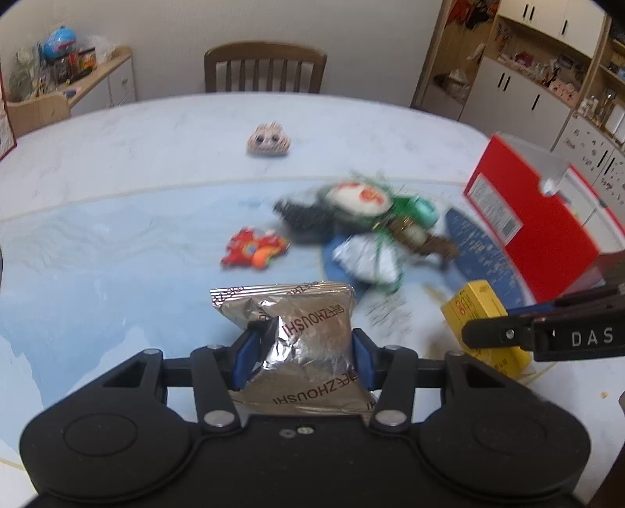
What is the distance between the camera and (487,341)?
0.143 metres

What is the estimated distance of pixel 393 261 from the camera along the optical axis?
240mm

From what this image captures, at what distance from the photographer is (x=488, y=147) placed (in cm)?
30.8

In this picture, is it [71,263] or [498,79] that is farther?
[498,79]

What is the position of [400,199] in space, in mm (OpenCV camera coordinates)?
(107, -77, 317)

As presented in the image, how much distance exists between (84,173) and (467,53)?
3145 mm

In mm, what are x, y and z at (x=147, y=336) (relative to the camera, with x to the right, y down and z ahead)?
(-119, 52, 190)

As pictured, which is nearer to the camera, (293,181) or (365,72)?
(293,181)

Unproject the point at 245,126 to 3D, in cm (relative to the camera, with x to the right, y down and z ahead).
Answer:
(-9.4, -21.5, 40.3)

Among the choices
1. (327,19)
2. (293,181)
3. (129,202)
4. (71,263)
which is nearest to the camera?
(71,263)

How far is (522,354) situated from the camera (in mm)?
137

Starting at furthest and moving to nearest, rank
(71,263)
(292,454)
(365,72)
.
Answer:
(365,72) > (71,263) > (292,454)

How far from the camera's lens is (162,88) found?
91.6 centimetres

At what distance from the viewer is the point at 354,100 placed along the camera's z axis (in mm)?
545

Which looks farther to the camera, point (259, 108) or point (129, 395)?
point (259, 108)

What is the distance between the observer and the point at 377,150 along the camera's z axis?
16.19 inches

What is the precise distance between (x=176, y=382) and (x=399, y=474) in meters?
0.081

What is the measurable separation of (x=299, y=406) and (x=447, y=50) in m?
3.385

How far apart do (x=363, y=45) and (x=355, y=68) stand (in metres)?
0.122

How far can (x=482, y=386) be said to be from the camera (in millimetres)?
76

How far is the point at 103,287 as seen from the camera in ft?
0.677

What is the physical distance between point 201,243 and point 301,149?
0.684 feet

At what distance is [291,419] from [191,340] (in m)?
0.158
